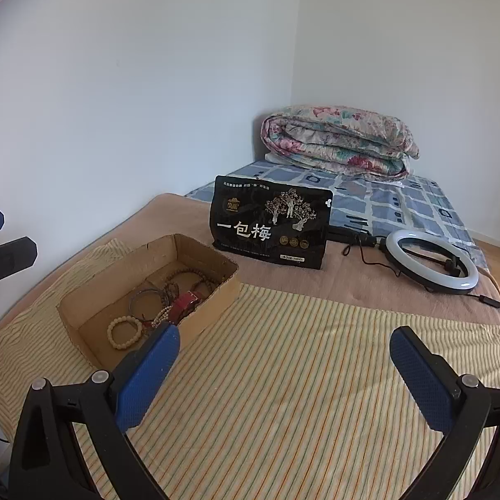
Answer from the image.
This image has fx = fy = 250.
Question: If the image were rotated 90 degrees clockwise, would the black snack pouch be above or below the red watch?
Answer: below

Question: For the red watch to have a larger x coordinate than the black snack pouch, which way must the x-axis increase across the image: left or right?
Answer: left

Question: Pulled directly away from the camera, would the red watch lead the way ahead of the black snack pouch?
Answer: no

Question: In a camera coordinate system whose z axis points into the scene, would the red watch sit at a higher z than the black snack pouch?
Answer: no

